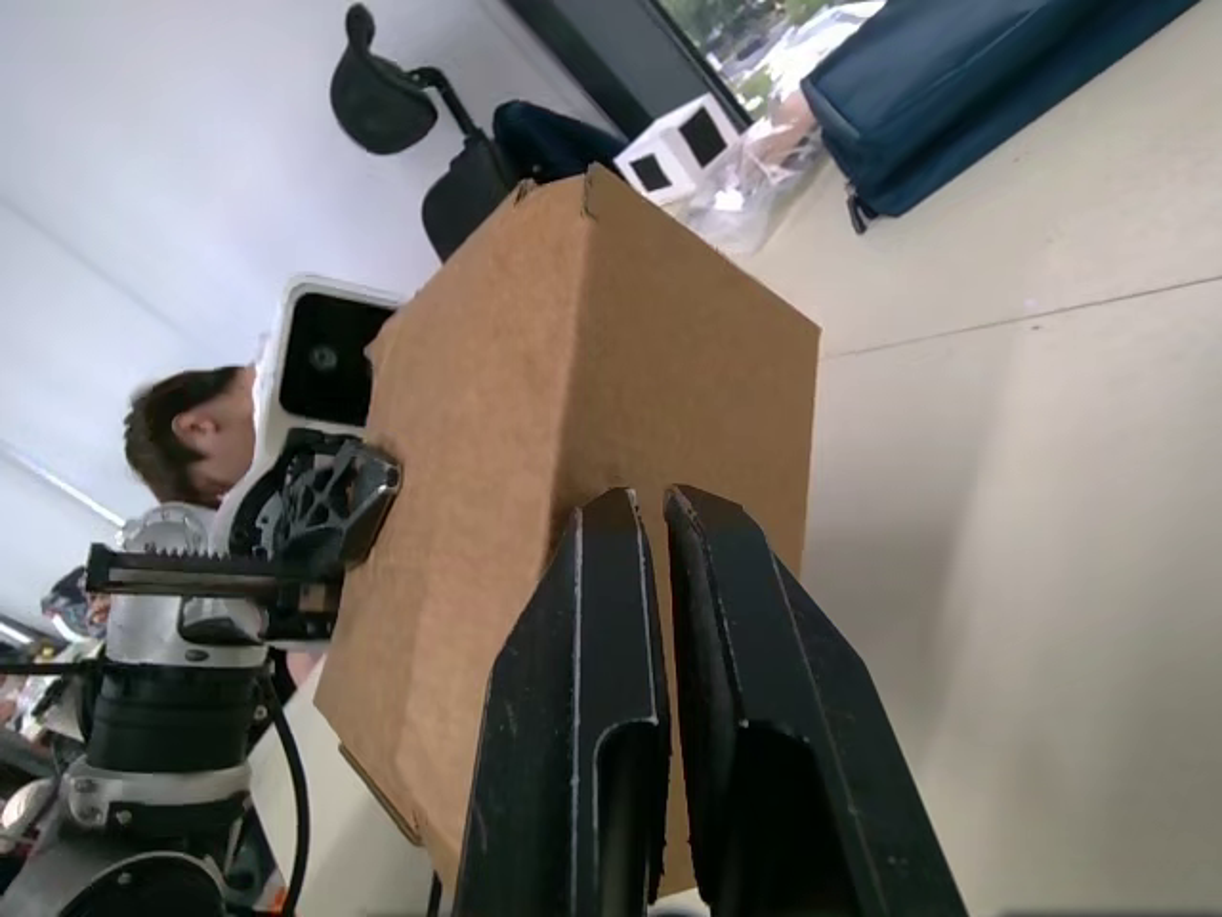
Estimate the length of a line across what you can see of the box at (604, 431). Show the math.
Actual size ≈ 13.1 cm
Endpoints: (323, 682), (764, 289)
Size in pixels = √((764 - 323)² + (682 - 289)²) = 591 px
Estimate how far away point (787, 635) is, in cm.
6.7
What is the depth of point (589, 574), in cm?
7.1
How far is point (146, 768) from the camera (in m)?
0.257
